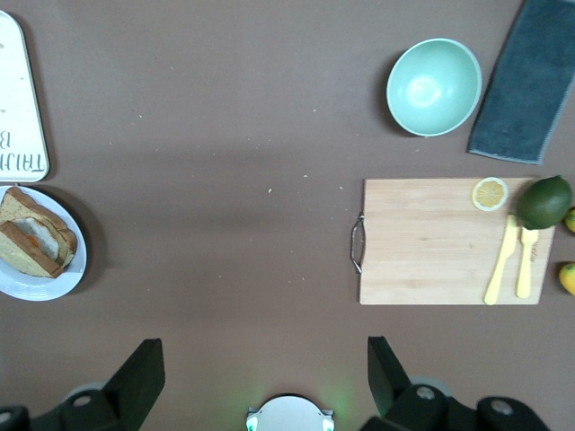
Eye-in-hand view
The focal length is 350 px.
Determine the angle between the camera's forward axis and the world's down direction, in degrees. Around 17°
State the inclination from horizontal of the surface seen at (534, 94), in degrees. Around 1°
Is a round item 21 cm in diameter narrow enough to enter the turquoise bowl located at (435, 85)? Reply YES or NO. NO
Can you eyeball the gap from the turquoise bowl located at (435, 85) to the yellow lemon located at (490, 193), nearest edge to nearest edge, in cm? Around 11 cm
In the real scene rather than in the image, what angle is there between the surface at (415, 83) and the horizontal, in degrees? Around 6°
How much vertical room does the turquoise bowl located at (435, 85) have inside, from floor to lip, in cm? Around 4 cm
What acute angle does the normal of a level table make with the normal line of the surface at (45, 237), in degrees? Around 2°
